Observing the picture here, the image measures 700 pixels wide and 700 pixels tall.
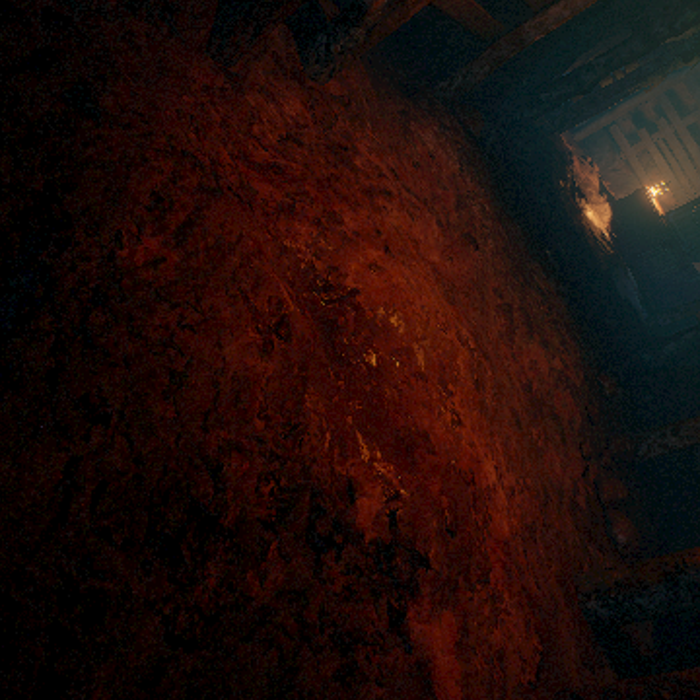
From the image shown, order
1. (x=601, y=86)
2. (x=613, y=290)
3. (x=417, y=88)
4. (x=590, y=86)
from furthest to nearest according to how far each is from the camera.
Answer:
1. (x=601, y=86)
2. (x=613, y=290)
3. (x=590, y=86)
4. (x=417, y=88)

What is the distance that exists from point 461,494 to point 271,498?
1.28 meters

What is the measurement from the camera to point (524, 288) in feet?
20.1

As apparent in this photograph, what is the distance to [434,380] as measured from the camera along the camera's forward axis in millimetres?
3635

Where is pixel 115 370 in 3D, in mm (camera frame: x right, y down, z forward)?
(-786, 59, 2089)

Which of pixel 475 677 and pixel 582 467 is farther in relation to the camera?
pixel 582 467

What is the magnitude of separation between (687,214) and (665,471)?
867cm

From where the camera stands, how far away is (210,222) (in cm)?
256

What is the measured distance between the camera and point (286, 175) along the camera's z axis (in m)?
3.52

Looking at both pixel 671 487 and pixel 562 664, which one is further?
pixel 671 487

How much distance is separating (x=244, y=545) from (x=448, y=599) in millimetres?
1182

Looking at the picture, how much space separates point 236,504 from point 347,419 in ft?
2.41

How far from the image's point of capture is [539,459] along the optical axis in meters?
4.95

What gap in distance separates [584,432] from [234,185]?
4122 mm

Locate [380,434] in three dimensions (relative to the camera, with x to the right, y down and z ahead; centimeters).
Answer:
(14, 38, 309)

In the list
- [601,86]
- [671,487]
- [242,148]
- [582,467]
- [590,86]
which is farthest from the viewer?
[601,86]

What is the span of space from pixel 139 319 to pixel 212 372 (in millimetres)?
348

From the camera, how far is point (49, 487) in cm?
183

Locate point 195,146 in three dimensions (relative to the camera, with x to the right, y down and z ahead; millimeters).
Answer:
(-744, -974, 2839)

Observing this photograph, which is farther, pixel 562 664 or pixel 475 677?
pixel 562 664

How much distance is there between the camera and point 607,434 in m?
6.44

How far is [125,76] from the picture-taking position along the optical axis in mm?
2619

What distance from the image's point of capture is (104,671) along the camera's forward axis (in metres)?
1.81
